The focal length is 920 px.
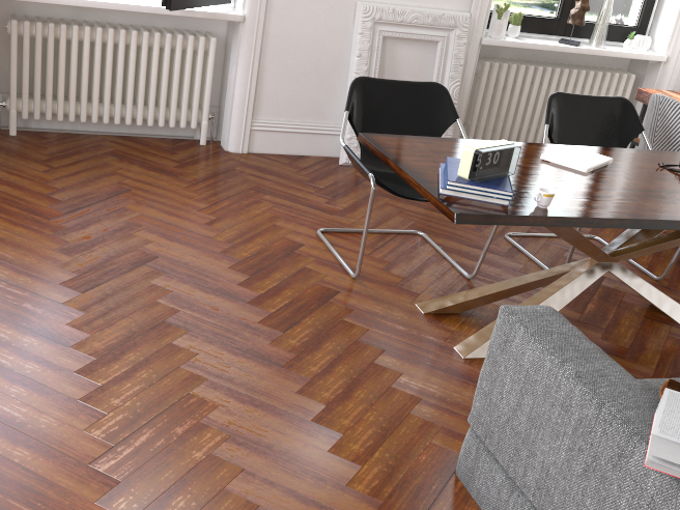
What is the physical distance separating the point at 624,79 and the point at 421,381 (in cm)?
433

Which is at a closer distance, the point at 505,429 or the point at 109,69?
the point at 505,429

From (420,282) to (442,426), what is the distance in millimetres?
1336

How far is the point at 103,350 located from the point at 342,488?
115cm

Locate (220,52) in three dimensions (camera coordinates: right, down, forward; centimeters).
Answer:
(-82, -139, 633)

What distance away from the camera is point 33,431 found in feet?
9.70

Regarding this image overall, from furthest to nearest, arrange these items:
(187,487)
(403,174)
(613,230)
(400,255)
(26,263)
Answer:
(613,230) > (400,255) > (26,263) > (403,174) > (187,487)

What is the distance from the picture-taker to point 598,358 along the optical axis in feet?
8.78

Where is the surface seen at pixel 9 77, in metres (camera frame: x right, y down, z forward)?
(-2.13, -1.15, 5.85)

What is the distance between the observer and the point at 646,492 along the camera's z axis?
229 centimetres

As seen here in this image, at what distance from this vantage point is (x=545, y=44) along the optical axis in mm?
6699

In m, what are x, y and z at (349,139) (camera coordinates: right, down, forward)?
(0.06, -0.78, 6.29)

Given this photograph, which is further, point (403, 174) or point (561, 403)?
point (403, 174)

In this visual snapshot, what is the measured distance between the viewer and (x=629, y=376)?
261 centimetres

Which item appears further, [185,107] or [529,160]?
[185,107]

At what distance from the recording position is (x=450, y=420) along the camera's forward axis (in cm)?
348

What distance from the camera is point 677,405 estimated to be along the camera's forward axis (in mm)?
2316

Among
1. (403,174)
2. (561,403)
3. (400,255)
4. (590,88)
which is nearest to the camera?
(561,403)

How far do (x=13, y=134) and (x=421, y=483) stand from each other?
12.9 feet

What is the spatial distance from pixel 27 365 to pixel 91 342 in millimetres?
301

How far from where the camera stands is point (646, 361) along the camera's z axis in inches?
168

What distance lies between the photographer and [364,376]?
368 cm

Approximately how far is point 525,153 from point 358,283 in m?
0.99
